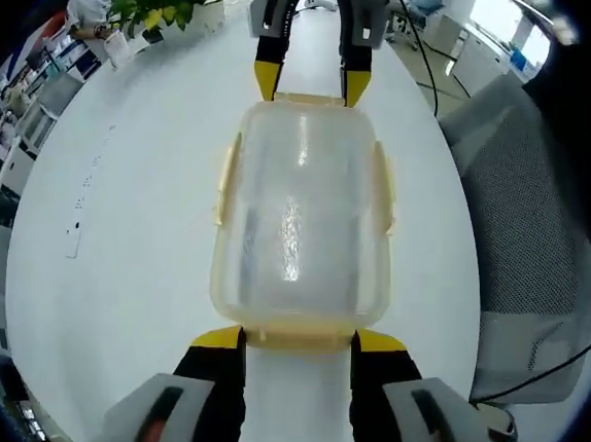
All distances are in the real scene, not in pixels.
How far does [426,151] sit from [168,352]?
1.349ft

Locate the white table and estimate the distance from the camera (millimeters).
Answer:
(129, 231), 217 millimeters

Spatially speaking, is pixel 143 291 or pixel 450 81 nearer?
pixel 143 291

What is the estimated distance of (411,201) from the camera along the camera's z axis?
23.1 cm

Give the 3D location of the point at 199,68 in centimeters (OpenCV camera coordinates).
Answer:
(-20.2, -32.0, 34.0)

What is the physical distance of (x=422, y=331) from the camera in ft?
0.588

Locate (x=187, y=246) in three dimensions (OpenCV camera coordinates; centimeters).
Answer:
(-11.5, 2.6, 21.2)

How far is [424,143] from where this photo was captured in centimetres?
26.6

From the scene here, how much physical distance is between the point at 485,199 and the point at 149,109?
58.7 cm

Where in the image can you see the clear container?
[302, 221]

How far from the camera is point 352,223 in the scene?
0.551 ft

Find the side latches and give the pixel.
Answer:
[384, 185]

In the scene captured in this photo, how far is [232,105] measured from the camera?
0.286 meters

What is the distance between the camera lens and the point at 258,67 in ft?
0.461

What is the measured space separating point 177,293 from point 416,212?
0.279 m

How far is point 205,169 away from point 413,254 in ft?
0.850

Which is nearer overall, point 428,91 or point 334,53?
point 334,53

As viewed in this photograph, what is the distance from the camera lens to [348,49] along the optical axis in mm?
125

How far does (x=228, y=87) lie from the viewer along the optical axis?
304 mm

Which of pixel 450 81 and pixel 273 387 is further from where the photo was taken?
pixel 450 81
